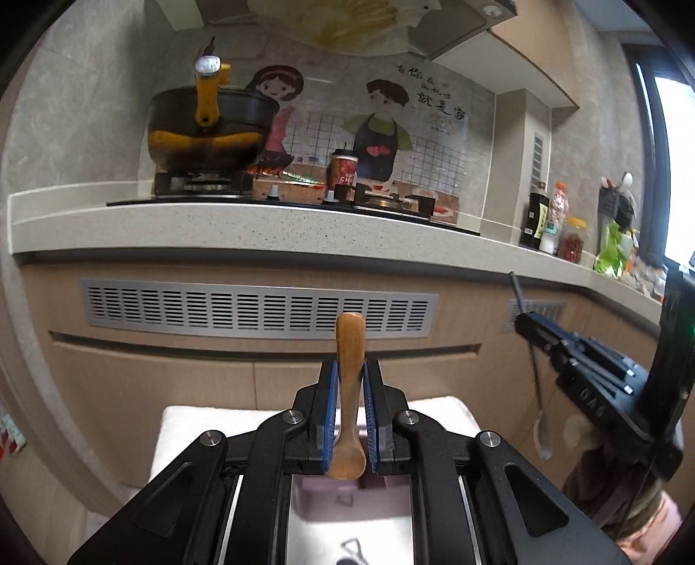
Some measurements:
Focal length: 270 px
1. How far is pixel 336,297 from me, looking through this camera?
37.9 centimeters
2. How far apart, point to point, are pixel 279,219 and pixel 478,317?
39.7 centimeters
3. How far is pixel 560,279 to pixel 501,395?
35.3 centimeters
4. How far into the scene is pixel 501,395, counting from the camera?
61.8 centimeters
